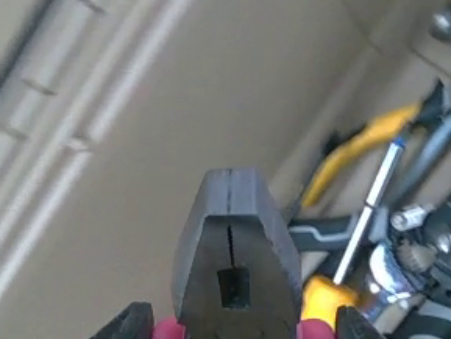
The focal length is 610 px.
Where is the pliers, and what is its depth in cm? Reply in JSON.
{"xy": [236, 271], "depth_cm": 11.6}
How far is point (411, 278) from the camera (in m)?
0.290
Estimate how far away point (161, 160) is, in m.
0.241
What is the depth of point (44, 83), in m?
0.195
